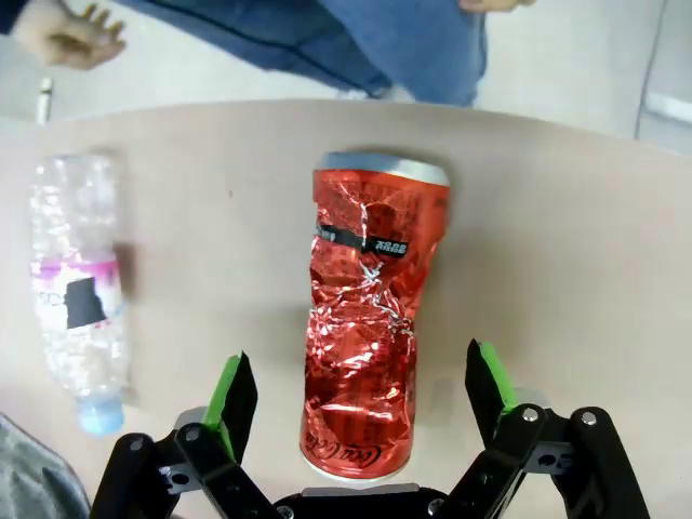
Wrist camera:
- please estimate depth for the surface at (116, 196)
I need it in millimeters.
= 203
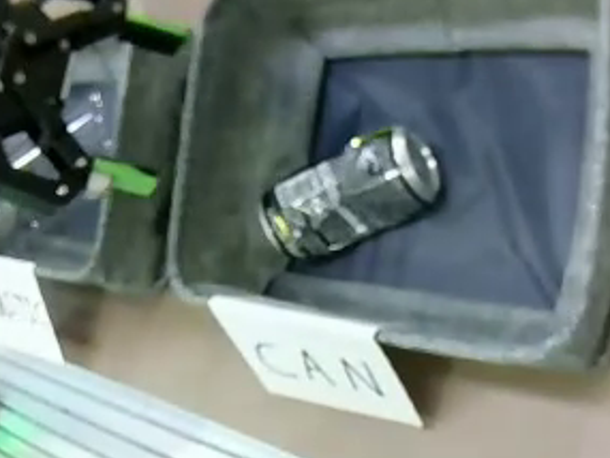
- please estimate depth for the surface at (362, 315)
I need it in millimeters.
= 516
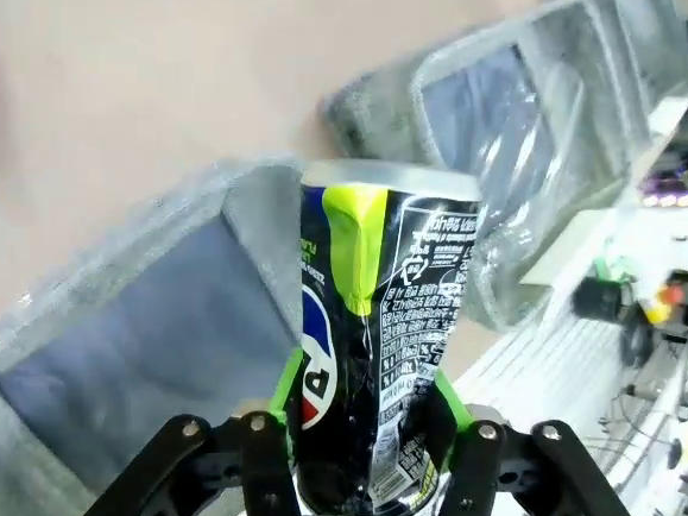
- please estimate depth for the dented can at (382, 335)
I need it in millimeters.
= 104
